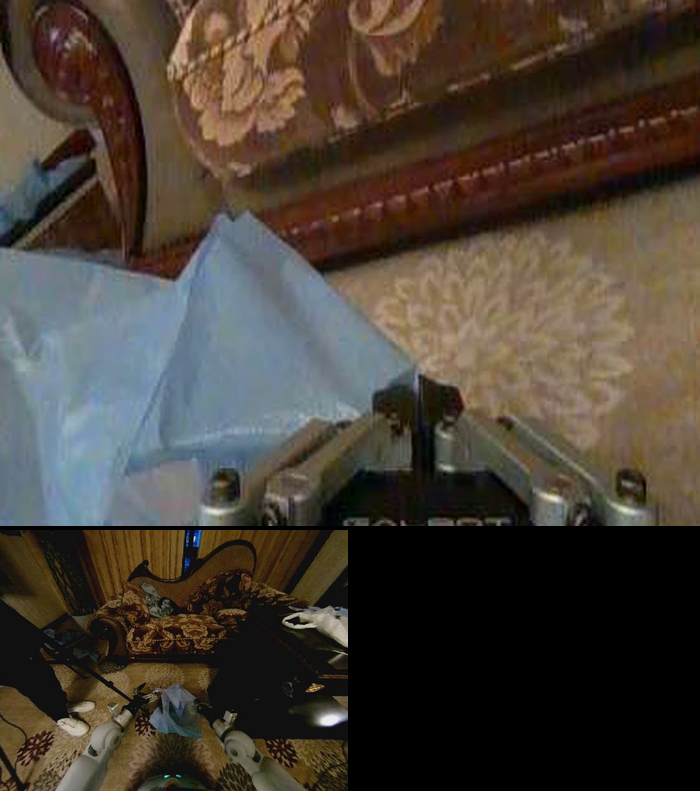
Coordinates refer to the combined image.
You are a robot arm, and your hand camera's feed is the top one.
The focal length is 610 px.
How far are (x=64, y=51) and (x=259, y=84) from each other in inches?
14.96

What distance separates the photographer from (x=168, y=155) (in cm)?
104.5

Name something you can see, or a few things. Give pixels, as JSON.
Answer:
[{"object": "garbage bag", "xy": [52, 397]}]

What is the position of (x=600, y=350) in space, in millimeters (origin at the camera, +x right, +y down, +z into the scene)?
(331, 85, 792)

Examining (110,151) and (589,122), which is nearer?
(589,122)

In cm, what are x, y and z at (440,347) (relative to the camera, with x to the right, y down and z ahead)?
(14.0, 9.6, 93.1)

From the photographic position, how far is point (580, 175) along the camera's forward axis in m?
0.878

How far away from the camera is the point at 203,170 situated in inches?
41.16

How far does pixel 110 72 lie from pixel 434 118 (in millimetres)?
537

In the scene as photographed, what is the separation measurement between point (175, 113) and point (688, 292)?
75.9cm

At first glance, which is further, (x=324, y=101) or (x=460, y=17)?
(x=324, y=101)

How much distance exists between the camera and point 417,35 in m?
0.764

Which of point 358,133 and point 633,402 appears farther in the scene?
point 358,133

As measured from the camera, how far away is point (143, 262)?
1.159 m

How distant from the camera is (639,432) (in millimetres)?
702

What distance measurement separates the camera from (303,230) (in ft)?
3.437

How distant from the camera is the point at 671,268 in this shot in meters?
0.814

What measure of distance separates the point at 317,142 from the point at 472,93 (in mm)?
228
